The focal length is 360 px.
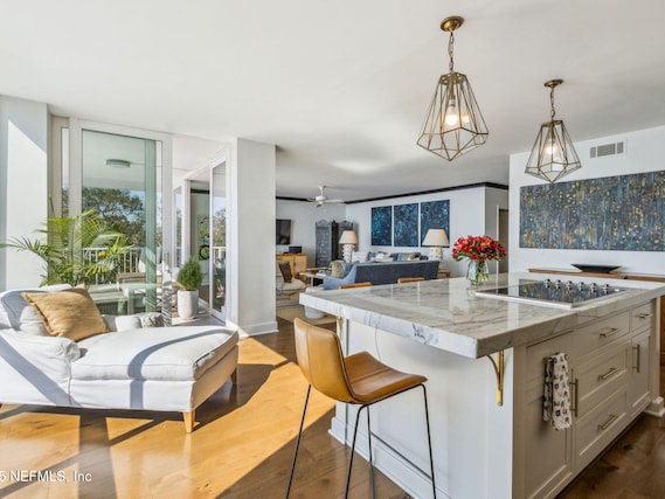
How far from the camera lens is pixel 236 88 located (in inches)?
117

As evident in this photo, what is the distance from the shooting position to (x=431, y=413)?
1.66 meters

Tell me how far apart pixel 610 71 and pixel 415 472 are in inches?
119

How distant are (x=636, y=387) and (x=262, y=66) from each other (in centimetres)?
330

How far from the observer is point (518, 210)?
502 cm

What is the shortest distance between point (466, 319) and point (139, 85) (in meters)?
3.08

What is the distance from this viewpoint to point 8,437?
212cm

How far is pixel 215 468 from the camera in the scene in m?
1.88

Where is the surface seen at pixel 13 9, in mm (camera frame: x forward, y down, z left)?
(2003, -1333, 1773)

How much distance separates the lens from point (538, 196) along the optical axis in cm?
478

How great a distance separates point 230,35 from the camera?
2.22 m

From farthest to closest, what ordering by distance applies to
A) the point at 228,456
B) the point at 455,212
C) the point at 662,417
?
the point at 455,212
the point at 662,417
the point at 228,456

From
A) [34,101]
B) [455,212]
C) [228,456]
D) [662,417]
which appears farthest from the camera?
[455,212]

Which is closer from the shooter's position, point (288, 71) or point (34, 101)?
point (288, 71)

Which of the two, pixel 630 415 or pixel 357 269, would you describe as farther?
pixel 357 269

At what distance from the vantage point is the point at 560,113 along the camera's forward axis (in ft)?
11.3

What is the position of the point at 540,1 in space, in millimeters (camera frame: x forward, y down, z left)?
(1865, -1308, -1100)

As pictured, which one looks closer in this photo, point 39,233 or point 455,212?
point 39,233

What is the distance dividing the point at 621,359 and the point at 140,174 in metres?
4.56

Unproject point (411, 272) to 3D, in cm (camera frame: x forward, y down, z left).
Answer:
(554, 37, -125)

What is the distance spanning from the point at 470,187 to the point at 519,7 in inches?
236

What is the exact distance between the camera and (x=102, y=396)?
7.42ft

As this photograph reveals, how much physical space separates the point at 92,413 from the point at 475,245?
2867 millimetres
